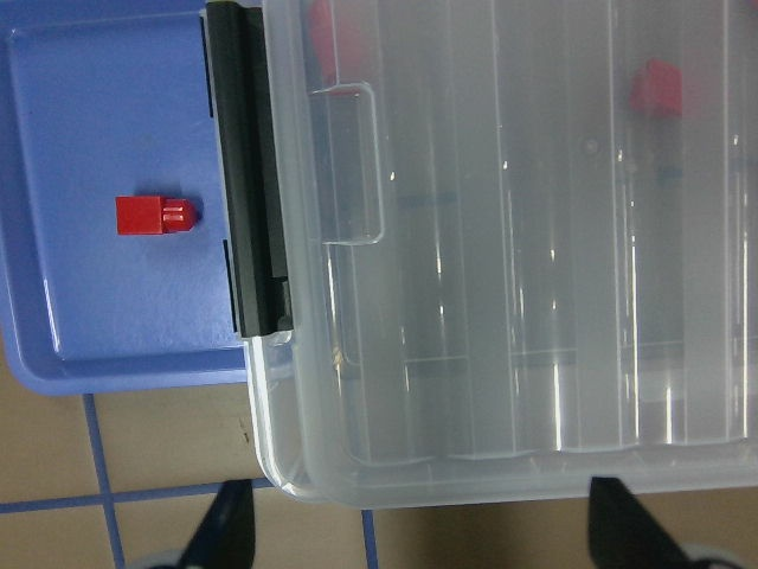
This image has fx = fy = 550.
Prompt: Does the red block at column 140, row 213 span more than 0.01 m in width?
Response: yes

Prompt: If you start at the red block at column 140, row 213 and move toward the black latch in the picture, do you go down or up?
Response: up

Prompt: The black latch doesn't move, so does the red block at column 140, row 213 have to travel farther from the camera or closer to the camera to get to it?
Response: closer

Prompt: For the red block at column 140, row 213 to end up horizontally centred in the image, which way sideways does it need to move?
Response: right

